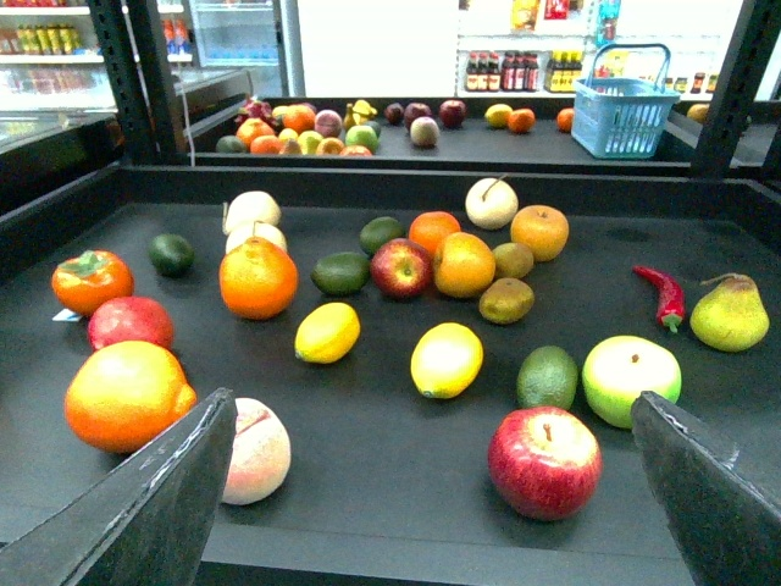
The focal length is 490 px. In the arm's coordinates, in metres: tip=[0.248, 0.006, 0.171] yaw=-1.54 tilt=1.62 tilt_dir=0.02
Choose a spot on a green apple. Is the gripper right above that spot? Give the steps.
Green apple: pixel (631, 380)
Where the gripper would land: below the image
Gap right in the image ≈ 0.202 m
Gap up in the image ≈ 0.271 m
Image right, in the arm's axes = (cos(yaw), sin(yaw)) = (cos(-1.54), sin(-1.54)) = (0.031, -1.000)
Image up, in the arm's axes = (-sin(yaw), cos(yaw)) = (1.000, 0.031)
Move = gap right * image right + gap up * image up = 0.202 * (0.031, -1.000) + 0.271 * (1.000, 0.031) = (0.277, -0.194) m
Target = tip + move = (0.248, 0.006) + (0.277, -0.194) = (0.525, -0.188) m
Length of the move = sqrt(0.277^2 + (-0.194)^2) = 0.338 m
Lined up (within 0.02 m)? 0.338 >= 0.02, so no
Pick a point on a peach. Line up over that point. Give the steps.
Peach: pixel (254, 451)
Where the gripper would land: below the image
Gap right in the image ≈ -0.114 m
Gap up in the image ≈ 0.189 m
Image right, in the arm's axes = (cos(yaw), sin(yaw)) = (cos(-1.54), sin(-1.54)) = (0.031, -1.000)
Image up, in the arm's axes = (-sin(yaw), cos(yaw)) = (1.000, 0.031)
Move = gap right * image right + gap up * image up = -0.114 * (0.031, -1.000) + 0.189 * (1.000, 0.031) = (0.185, 0.120) m
Target = tip + move = (0.248, 0.006) + (0.185, 0.120) = (0.433, 0.126) m
Length of the move = sqrt(0.185^2 + 0.120^2) = 0.221 m
Lined up before moving (within 0.02 m)? 0.221 >= 0.02, so no
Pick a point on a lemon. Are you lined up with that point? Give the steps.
Lemon: pixel (448, 359)
Where the gripper would land: below the image
Gap right in the image ≈ 0.044 m
Gap up in the image ≈ 0.325 m
Image right, in the arm's axes = (cos(yaw), sin(yaw)) = (cos(-1.54), sin(-1.54)) = (0.031, -1.000)
Image up, in the arm's axes = (-sin(yaw), cos(yaw)) = (1.000, 0.031)
Move = gap right * image right + gap up * image up = 0.044 * (0.031, -1.000) + 0.325 * (1.000, 0.031) = (0.326, -0.034) m
Target = tip + move = (0.248, 0.006) + (0.326, -0.034) = (0.574, -0.028) m
Length of the move = sqrt(0.326^2 + (-0.034)^2) = 0.328 m
Lined up (within 0.02 m)? 0.328 >= 0.02, so no
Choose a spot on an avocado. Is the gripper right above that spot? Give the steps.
Avocado: pixel (548, 377)
Where the gripper would land: below the image
Gap right in the image ≈ 0.135 m
Gap up in the image ≈ 0.293 m
Image right, in the arm's axes = (cos(yaw), sin(yaw)) = (cos(-1.54), sin(-1.54)) = (0.031, -1.000)
Image up, in the arm's axes = (-sin(yaw), cos(yaw)) = (1.000, 0.031)
Move = gap right * image right + gap up * image up = 0.135 * (0.031, -1.000) + 0.293 * (1.000, 0.031) = (0.297, -0.126) m
Target = tip + move = (0.248, 0.006) + (0.297, -0.126) = (0.545, -0.120) m
Length of the move = sqrt(0.297^2 + (-0.126)^2) = 0.323 m
Lined up (within 0.02 m)? 0.323 >= 0.02, so no
